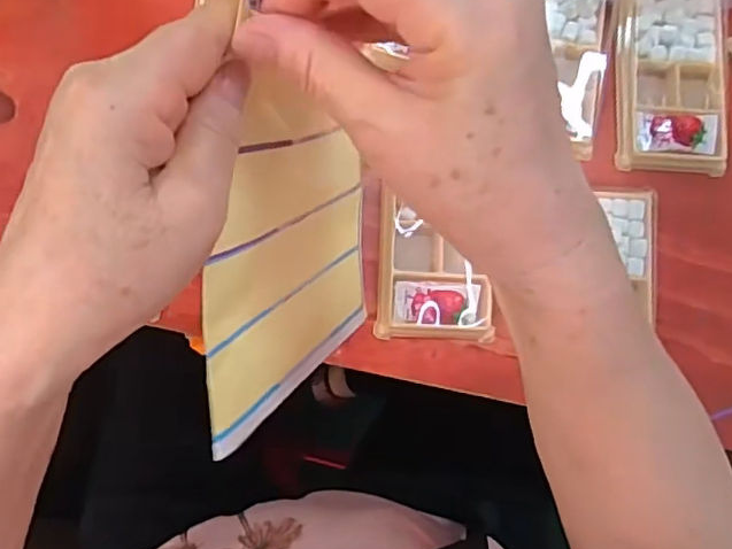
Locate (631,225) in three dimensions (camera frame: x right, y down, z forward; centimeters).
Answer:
(17.9, -3.2, 45.3)

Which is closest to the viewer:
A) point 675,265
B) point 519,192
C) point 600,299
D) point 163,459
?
point 519,192

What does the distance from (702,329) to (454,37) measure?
0.360m

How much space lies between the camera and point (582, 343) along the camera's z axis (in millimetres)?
239

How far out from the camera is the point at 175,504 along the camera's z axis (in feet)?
1.980

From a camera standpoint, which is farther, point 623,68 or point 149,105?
point 623,68

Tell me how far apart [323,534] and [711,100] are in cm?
41.0

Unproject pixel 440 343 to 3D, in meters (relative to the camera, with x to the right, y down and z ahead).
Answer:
(0.049, 0.046, 0.430)

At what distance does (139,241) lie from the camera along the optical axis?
188 millimetres

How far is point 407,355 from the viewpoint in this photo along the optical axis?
1.413 ft

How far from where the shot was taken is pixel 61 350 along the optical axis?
0.189 metres

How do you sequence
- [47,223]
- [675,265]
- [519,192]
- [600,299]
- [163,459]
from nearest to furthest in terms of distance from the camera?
[47,223], [519,192], [600,299], [675,265], [163,459]

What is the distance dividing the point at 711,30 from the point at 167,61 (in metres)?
0.438

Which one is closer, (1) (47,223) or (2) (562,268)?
(1) (47,223)

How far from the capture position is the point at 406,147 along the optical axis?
8.15 inches

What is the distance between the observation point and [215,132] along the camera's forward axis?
21.2cm

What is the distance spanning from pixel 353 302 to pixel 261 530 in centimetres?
17.0

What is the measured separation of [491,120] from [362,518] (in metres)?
0.325

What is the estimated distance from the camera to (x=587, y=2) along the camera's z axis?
470 mm

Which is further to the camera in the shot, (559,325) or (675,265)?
(675,265)

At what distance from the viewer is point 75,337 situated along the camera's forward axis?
0.188 m

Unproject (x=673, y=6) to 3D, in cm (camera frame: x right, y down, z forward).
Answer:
(21.7, -19.0, 48.3)

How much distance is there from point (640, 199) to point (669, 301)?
2.88 inches
